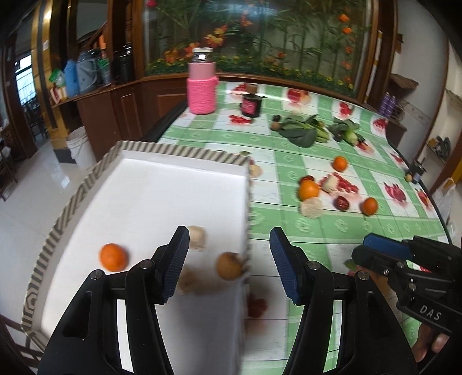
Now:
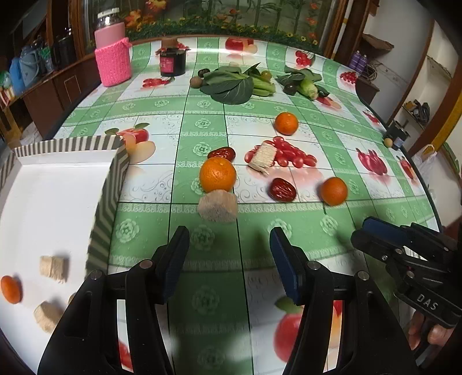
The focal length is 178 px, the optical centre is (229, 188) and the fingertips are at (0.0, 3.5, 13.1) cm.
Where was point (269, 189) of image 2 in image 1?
[334, 202]
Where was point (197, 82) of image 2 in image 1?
[276, 126]
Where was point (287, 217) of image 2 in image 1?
[344, 219]
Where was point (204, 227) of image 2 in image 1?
[302, 219]
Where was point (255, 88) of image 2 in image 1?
[317, 136]
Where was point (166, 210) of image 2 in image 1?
[279, 208]
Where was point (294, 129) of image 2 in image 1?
[344, 168]
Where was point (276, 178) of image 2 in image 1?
[339, 196]
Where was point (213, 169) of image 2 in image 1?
[309, 186]
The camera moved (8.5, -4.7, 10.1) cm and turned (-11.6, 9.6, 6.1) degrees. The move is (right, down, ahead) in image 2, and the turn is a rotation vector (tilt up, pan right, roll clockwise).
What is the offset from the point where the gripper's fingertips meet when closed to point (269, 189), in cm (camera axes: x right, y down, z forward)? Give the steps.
Match in image 1: (334, 202)
Lens distortion: noticeable, but triangulation still works here
With the camera's turn undone = (334, 202) rotated by (11.6, -9.6, -6.1) degrees = (297, 157)
Disparity in y = 157 - 189 = -32 px
Pixels from centre = 157 - 188 = -31 px
Depth = (focal length · move down - pixels from centre · move ahead) / disparity = (178 · (-4.7) - (-31) · 10.1) / (-32) = (-836.6 - (-313.1)) / (-32) = -523.5 / (-32) = 16.4 cm
Right of the camera = (x - centre x) · depth / focal length = (269 - 229) · 16.4 / 178 = 3.7 cm
Down from the camera = (y - centre y) · depth / focal length = (189 - 188) · 16.4 / 178 = 0.1 cm
Offset = (right, down, depth) - fingertips = (3.7, 0.1, 16.4) - (0.0, 3.5, 13.1) = (3.7, -3.4, 3.3) cm
Between the fingers? no
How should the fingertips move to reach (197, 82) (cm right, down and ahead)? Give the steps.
Match in image 1: (276, 126)
Lens distortion: too large to triangulate
Depth by eye ≈ 27.2 cm
Right of the camera ≈ -5.6 cm
Down from the camera ≈ -18.8 cm
Offset = (right, down, depth) - fingertips = (-5.6, -18.8, 27.2) - (0.0, 3.5, 13.1) = (-5.6, -22.3, 14.1) cm
Between the fingers? no
